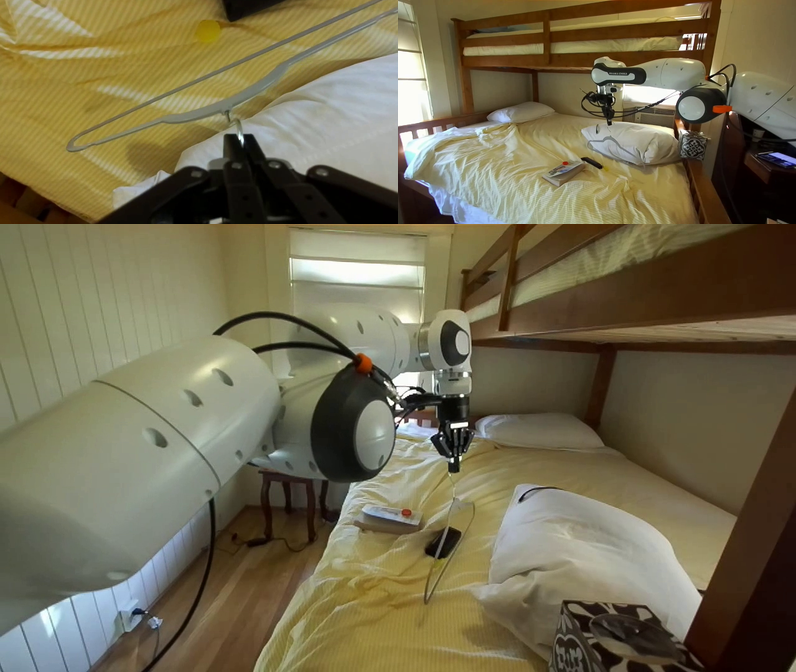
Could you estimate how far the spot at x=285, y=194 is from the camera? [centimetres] 10.1 cm
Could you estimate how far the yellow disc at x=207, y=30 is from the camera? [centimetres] 39.1 cm
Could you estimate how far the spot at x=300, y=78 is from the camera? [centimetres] 43.2 cm
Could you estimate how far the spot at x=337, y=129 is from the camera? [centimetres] 34.1 cm
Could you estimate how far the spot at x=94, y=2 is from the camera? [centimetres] 34.2 cm
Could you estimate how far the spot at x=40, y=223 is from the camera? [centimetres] 50.5 cm
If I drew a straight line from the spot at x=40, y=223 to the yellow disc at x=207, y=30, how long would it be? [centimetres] 44.3 cm
